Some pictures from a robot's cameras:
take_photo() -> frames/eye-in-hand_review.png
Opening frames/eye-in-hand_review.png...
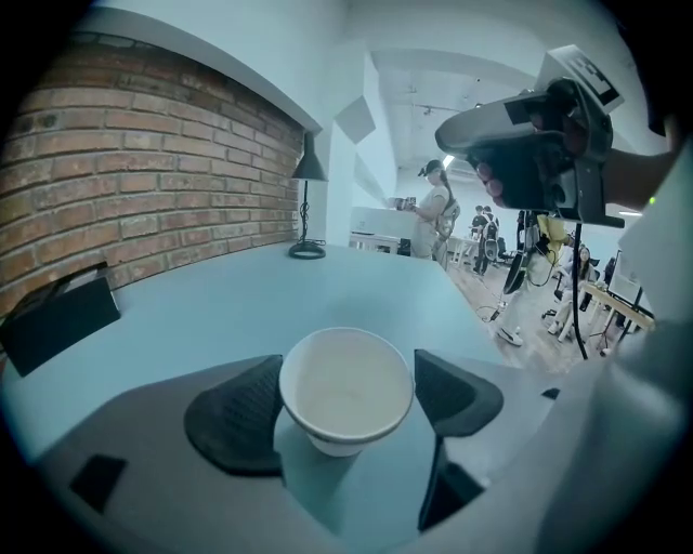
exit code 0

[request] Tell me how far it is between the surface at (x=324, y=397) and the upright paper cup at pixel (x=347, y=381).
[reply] around 14 millimetres
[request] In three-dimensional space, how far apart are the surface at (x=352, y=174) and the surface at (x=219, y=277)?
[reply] around 1141 millimetres
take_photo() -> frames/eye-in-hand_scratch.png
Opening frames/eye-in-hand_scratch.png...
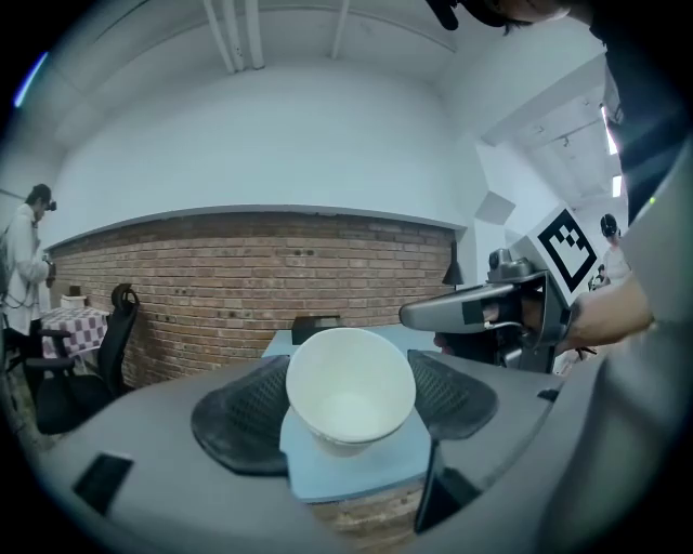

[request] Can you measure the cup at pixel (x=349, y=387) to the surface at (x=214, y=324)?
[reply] around 1071 millimetres
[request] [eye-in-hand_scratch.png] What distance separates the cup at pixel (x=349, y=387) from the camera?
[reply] around 80 millimetres
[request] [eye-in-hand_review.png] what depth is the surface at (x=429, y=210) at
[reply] around 1227 millimetres
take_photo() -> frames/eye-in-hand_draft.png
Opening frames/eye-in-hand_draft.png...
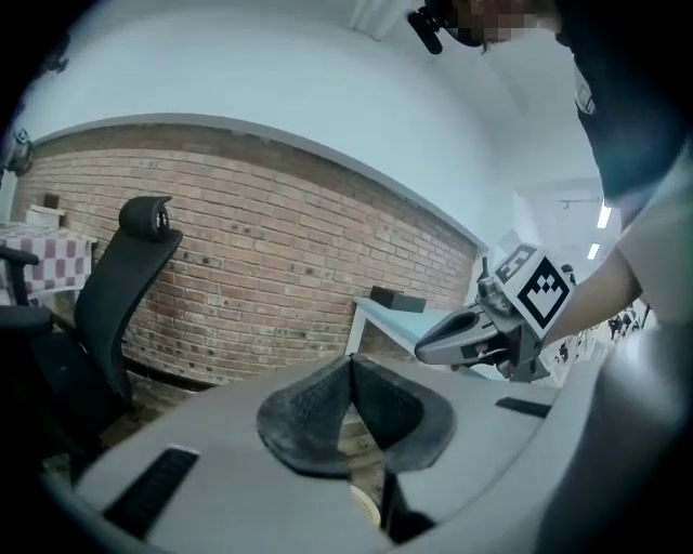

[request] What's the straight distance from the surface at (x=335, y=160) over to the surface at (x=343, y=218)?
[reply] around 301 millimetres
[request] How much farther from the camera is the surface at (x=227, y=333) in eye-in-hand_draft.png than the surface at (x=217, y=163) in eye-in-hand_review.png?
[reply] 270 millimetres
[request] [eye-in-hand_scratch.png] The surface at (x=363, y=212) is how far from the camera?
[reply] around 875 millimetres
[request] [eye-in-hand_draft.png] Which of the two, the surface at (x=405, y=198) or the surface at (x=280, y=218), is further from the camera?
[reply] the surface at (x=405, y=198)
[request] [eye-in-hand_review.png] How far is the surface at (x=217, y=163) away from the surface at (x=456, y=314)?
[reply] around 840 millimetres
